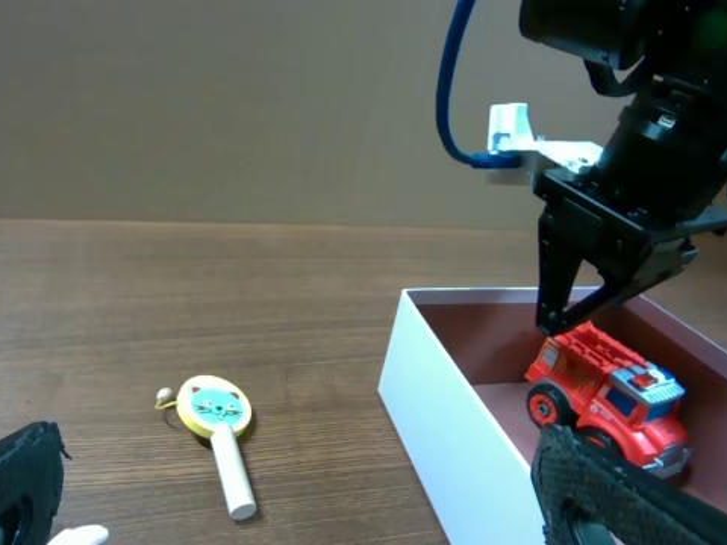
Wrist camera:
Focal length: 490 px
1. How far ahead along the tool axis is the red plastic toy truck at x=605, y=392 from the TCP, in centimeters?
roughly 17.5 centimeters
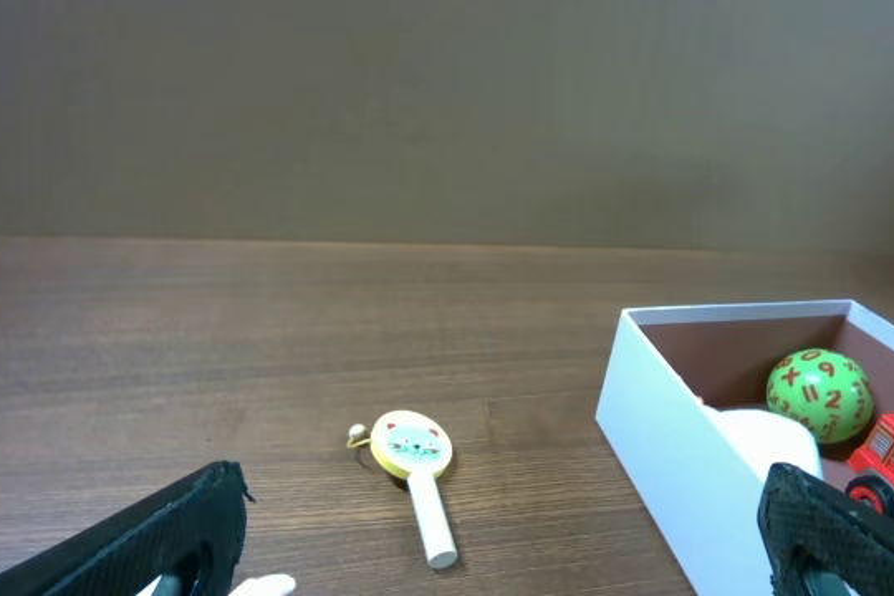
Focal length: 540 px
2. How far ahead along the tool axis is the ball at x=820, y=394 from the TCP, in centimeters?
roughly 21.9 centimeters
